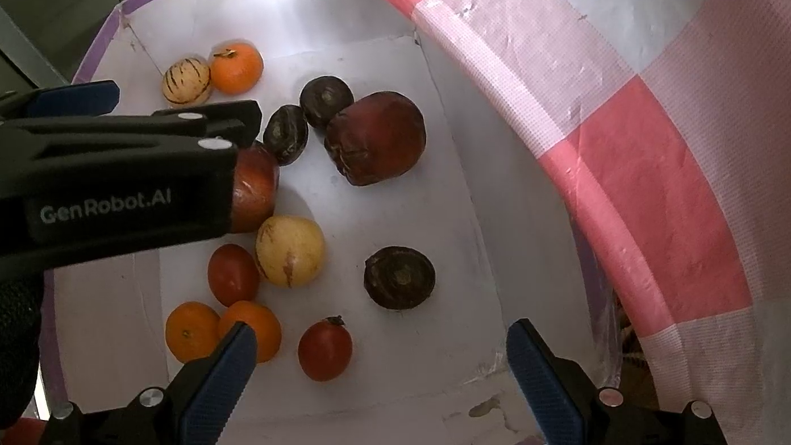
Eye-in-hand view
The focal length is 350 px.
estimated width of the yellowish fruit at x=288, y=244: 3.9 centimetres.
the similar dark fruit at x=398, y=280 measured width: 4.2 centimetres.
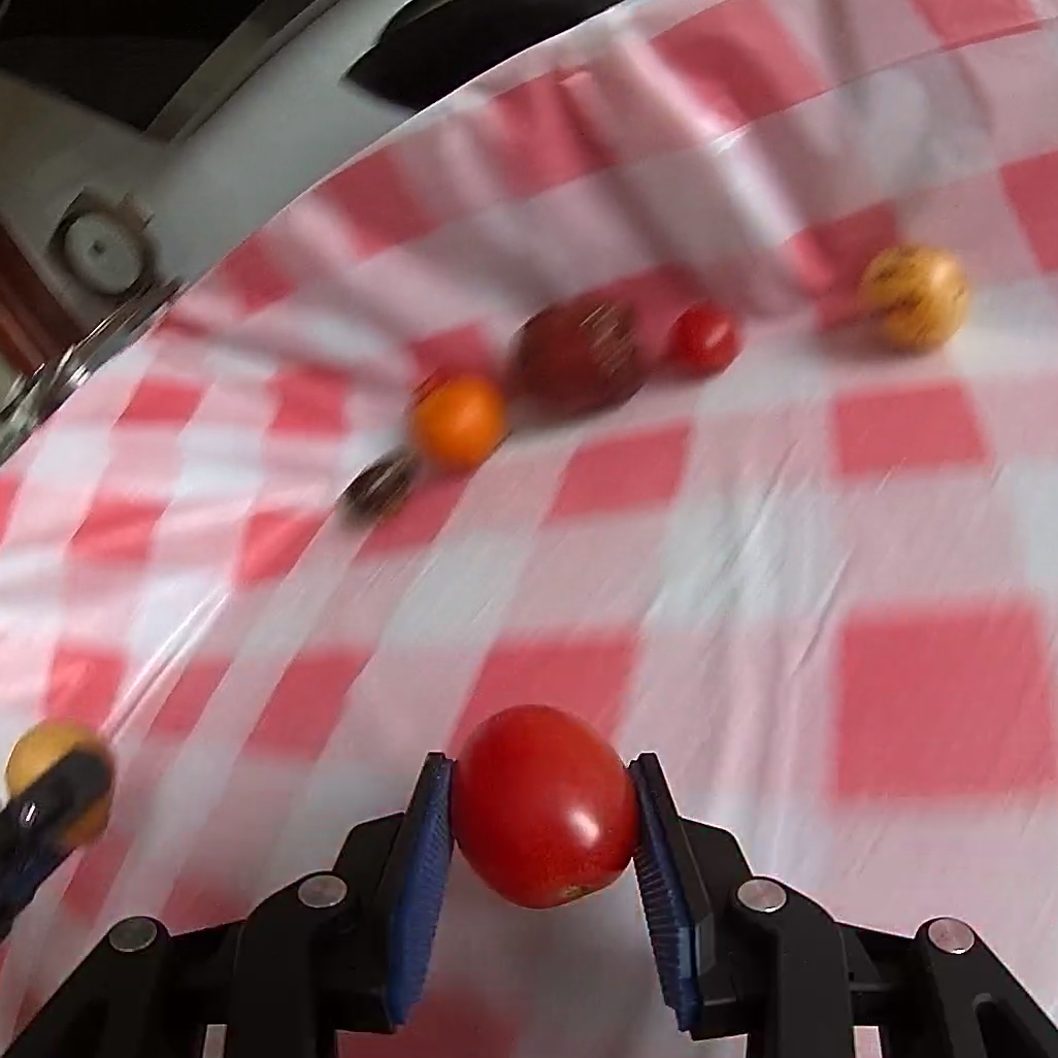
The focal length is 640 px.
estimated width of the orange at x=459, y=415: 4.8 centimetres.
